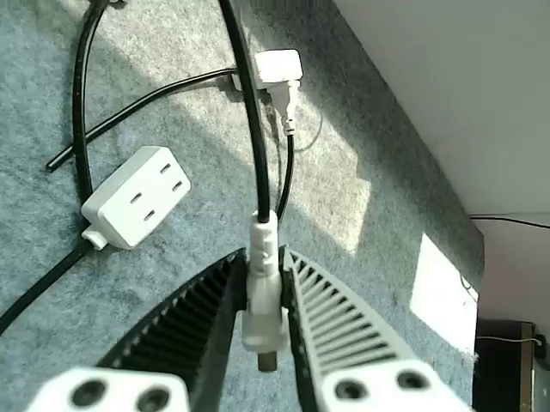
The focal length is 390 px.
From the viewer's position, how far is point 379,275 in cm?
40.5

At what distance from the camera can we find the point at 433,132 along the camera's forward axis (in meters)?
0.515

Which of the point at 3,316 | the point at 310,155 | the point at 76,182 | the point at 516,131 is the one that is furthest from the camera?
the point at 516,131

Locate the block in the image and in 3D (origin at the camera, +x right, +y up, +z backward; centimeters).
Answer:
[138, 197], at (-6.7, 0.4, -19.2)

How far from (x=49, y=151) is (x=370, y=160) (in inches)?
12.52

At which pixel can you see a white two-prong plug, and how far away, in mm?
(264, 293), 118 mm

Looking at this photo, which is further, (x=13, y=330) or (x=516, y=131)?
(x=516, y=131)

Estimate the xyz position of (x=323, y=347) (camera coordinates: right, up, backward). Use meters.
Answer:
(0.011, -0.031, -0.086)

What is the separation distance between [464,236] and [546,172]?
0.506 ft

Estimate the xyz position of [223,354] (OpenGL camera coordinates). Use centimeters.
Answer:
(-1.3, -3.8, -9.9)

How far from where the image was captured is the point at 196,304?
0.334 ft

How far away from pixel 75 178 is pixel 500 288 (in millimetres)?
912

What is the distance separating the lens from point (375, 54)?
17.08 inches

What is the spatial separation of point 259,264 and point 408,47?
37.8 cm

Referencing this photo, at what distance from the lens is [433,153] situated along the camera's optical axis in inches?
21.63

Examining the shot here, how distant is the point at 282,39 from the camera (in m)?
0.323

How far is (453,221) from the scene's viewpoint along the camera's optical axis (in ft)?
1.946

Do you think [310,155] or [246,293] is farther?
[310,155]

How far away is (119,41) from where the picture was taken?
213 millimetres
